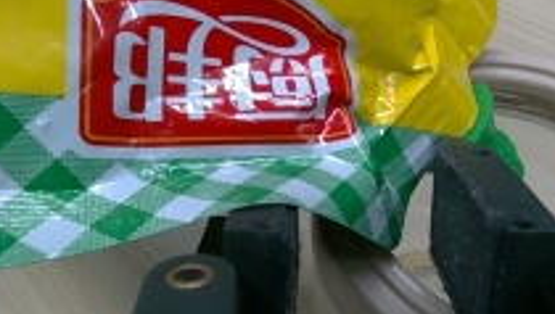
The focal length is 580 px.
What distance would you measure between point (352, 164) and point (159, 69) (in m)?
0.031

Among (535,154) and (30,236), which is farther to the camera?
(535,154)

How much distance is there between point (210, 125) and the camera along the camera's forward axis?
0.083 m

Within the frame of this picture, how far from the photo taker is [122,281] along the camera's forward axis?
0.664 ft

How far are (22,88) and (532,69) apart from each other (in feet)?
0.344

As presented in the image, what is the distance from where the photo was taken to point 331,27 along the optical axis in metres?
0.086

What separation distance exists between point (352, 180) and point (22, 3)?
50 mm

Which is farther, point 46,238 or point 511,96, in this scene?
point 511,96

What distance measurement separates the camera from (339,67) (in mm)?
87

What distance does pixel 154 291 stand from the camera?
0.068 meters

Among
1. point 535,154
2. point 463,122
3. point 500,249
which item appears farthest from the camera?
point 535,154

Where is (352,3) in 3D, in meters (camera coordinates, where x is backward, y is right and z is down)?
(-0.086, 0.012, -0.023)

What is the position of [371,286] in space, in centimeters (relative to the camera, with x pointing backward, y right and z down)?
(-8.5, 1.4, 1.9)

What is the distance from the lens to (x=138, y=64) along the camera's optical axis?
80mm

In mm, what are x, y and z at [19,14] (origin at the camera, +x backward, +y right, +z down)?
(-75, -33, -18)

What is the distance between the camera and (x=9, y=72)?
0.246 ft

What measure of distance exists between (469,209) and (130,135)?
0.156ft

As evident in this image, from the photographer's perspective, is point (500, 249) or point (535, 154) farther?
point (535, 154)

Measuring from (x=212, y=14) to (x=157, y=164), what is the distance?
2.2 cm

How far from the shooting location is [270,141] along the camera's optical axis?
3.32 inches

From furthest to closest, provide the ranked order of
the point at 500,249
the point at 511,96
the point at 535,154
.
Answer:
1. the point at 535,154
2. the point at 511,96
3. the point at 500,249

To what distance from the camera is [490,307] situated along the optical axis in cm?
7.2
